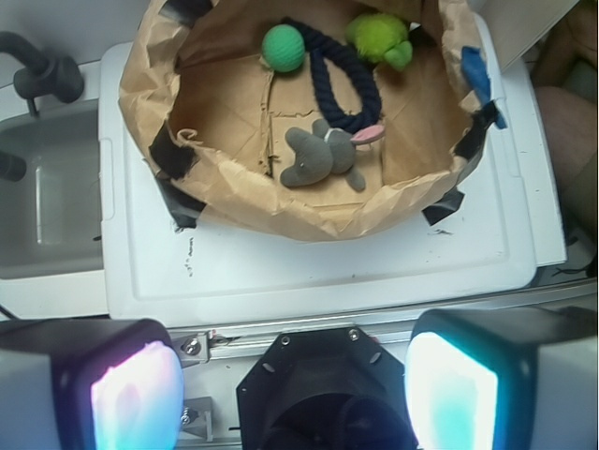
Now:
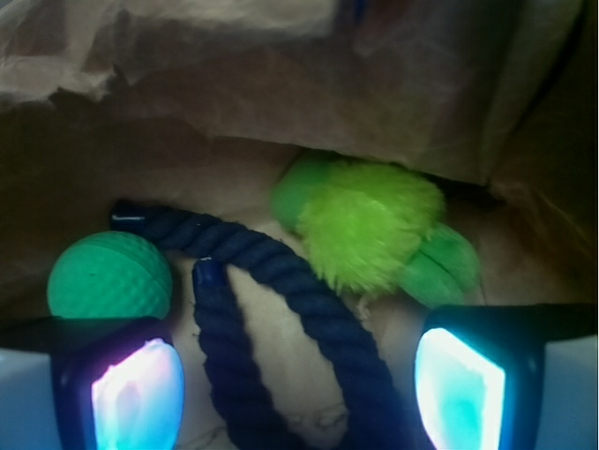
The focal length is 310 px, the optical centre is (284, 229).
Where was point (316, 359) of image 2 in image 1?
[352, 93]
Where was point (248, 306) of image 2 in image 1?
[329, 71]
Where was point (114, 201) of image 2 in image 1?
[284, 16]
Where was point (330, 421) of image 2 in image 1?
[354, 114]
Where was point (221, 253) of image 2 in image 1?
[323, 47]
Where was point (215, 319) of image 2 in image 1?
[318, 68]
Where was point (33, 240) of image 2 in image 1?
[249, 27]
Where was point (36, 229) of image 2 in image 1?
[254, 22]
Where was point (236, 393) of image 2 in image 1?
[324, 91]
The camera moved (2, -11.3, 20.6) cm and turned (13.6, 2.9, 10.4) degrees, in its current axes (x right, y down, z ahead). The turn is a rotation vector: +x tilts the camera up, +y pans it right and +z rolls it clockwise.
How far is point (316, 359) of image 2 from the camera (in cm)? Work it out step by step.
Same point in image 1: (352, 93)
Lens distortion: small
Corrected for the turn = (352, 93) rotated by (-13.6, -2.9, -10.4) degrees = (314, 167)
Disparity in y = 167 − 359 = -192 px
Pixels from centre = 167 − 229 = -62 px
Depth = (focal length × move down − pixels from centre × move ahead) ÷ disparity = (310 × (-11.3) − (-62) × 20.6) ÷ (-192) = (-3503 − (-1277.2)) ÷ (-192) = -2225.8 ÷ (-192) = 11.6 cm
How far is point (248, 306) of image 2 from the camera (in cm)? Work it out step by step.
Same point in image 1: (329, 71)
Lens distortion: small
Corrected for the turn = (329, 71) rotated by (-13.6, -2.9, -10.4) degrees = (290, 152)
Disparity in y = 152 − 306 = -154 px
Pixels from centre = 152 − 229 = -77 px
Depth = (focal length × move down − pixels from centre × move ahead) ÷ disparity = (310 × (-11.3) − (-77) × 20.6) ÷ (-154) = (-3503 − (-1586.2)) ÷ (-154) = -1916.8 ÷ (-154) = 12.4 cm
